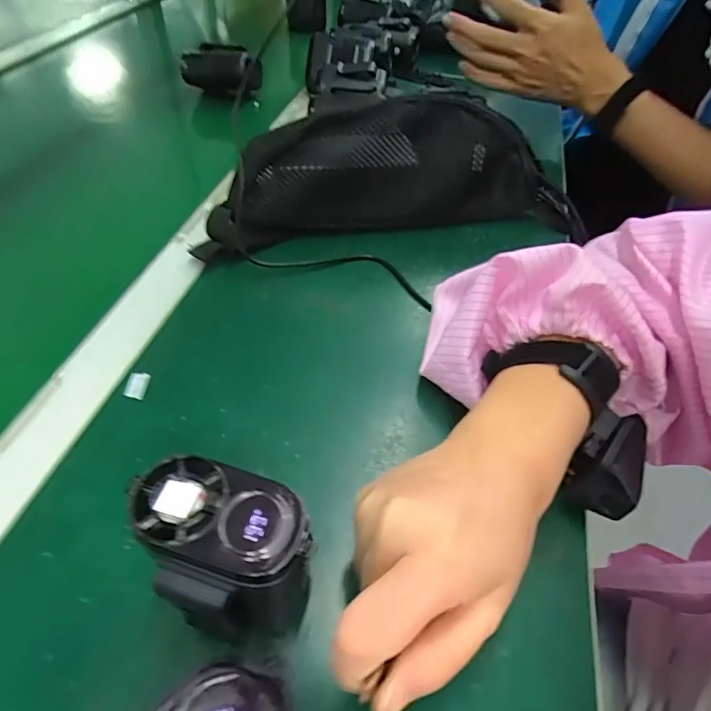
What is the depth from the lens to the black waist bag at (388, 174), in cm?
41.6
